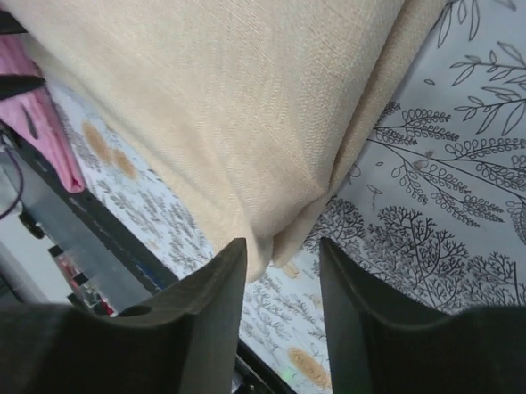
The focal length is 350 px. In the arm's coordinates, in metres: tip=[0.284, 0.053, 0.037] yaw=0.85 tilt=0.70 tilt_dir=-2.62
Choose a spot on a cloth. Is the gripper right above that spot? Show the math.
Cloth: at (250, 90)
Going straight down, the gripper lands at: (307, 224)
Error right in the picture: about -0.032 m
Error up in the picture: about 0.054 m
Picture right, in the arm's axes = (cos(yaw), sin(yaw)) = (cos(0.85), sin(0.85)) = (0.660, 0.751)
Picture up, in the arm's axes = (-sin(yaw), cos(yaw)) = (-0.751, 0.660)
Move = error right * picture right + error up * picture up = -0.032 * (0.660, 0.751) + 0.054 * (-0.751, 0.660) = (-0.062, 0.012) m
Target = tip + move = (0.284, 0.053) + (-0.062, 0.012) = (0.222, 0.065) m
Distance to move = sqrt((-0.062)^2 + 0.012^2) = 0.063 m
Lined up (within 0.02 m)? 0.063 >= 0.02, so no
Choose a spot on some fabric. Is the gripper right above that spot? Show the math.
Fabric: at (46, 129)
Going straight down, the gripper lands at: (307, 224)
Error right in the picture: about -0.300 m
Error up in the picture: about -0.043 m, after correcting for the viewing angle (in raw pixels, the point is above the landing spot)
Picture right, in the arm's axes = (cos(yaw), sin(yaw)) = (cos(0.85), sin(0.85)) = (0.660, 0.751)
Picture up, in the arm's axes = (-sin(yaw), cos(yaw)) = (-0.751, 0.660)
Move = error right * picture right + error up * picture up = -0.300 * (0.660, 0.751) + (-0.043) * (-0.751, 0.660) = (-0.166, -0.254) m
Target = tip + move = (0.284, 0.053) + (-0.166, -0.254) = (0.118, -0.201) m
Distance to move = sqrt((-0.166)^2 + (-0.254)^2) = 0.303 m
Lined up (within 0.02 m)? 0.303 >= 0.02, so no
